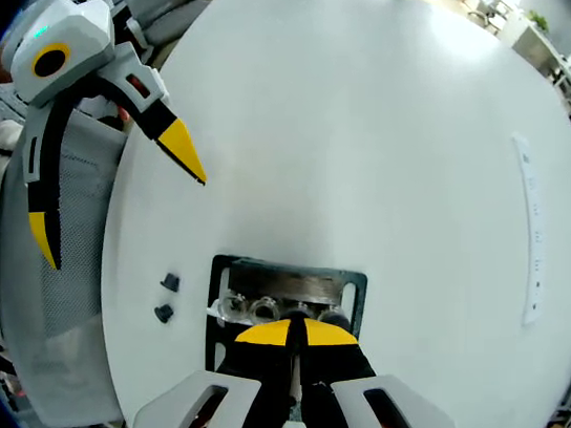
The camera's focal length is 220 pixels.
The distance from the camera to the vials at (x=261, y=308) is 140 mm.
For the vise at (x=287, y=273) versus the spot at (x=201, y=208), closer to the camera is the vise at (x=287, y=273).
From the viewpoint of this photo, the spot at (x=442, y=286) is 177 mm away.
The stoppers at (x=168, y=280) lies at roughly 185 mm from the camera.
The real-world distance between the stoppers at (x=168, y=280) and the vials at (x=261, y=308) is approximately 106 mm.
Looking through the camera, the spot at (x=288, y=301) is about 143 mm away.
The actual distance between the spot at (x=386, y=326) and the vise at (x=287, y=273) is close to 117 mm.
The Euclidean distance from the spot at (x=246, y=206) to the spot at (x=201, y=208) measures 46 mm.
